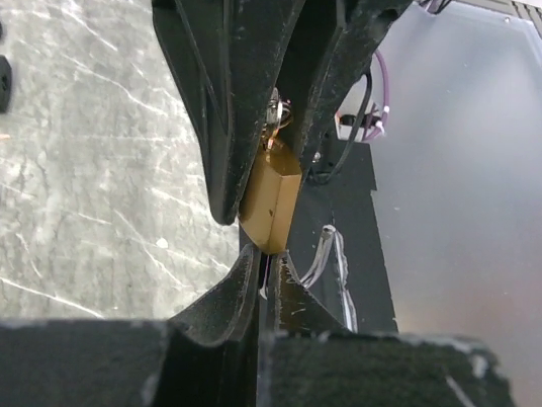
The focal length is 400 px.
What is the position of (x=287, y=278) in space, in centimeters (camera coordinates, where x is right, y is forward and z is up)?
(0.5, 10.8, -2.1)

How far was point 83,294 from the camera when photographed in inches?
13.23

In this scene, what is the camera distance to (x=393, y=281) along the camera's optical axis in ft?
1.340

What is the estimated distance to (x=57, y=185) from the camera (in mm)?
373

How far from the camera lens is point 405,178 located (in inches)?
18.77

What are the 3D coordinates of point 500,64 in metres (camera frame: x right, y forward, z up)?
(0.384, 0.646, 0.233)

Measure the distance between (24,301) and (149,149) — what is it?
0.178 m

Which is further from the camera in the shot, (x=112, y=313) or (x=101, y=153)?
(x=101, y=153)

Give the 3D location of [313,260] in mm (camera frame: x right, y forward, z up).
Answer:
(44, 398, -58)

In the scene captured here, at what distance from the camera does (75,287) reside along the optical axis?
1.107ft

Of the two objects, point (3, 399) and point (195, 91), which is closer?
point (3, 399)

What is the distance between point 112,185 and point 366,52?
13.02 inches

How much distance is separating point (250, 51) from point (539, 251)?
52.6 centimetres

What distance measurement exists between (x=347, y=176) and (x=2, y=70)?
36.5 centimetres

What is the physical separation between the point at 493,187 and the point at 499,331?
0.632 ft

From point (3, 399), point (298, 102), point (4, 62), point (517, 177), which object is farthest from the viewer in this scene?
point (517, 177)

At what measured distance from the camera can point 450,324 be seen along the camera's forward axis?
403mm

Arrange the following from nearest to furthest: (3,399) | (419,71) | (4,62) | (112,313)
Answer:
1. (3,399)
2. (112,313)
3. (4,62)
4. (419,71)

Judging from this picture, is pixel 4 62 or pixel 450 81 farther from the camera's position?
pixel 450 81

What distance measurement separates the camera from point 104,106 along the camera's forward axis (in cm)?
42.3

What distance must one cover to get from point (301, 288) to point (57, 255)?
0.311 m

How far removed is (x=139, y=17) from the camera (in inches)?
19.37

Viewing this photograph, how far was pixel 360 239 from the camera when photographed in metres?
0.421
